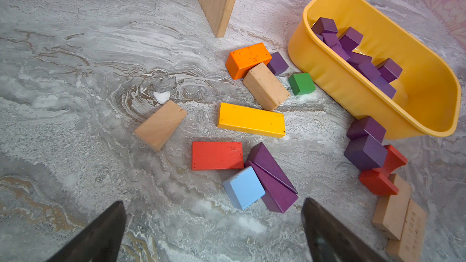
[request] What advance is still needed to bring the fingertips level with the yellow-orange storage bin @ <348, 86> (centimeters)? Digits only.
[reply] 17.7
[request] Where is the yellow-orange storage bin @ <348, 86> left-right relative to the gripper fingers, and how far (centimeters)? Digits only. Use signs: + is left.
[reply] -19.1
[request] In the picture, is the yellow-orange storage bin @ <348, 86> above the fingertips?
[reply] yes
